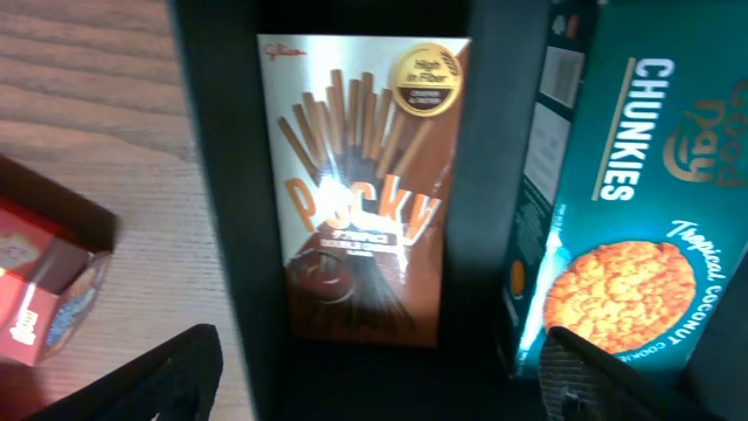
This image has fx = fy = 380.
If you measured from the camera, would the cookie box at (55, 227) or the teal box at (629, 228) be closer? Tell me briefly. It's the teal box.
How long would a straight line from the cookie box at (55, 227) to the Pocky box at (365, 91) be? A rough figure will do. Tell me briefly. 7 in or so.
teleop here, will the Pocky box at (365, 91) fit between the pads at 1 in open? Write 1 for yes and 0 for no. 0
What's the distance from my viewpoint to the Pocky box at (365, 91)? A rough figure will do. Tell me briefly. I'd say 5 in.
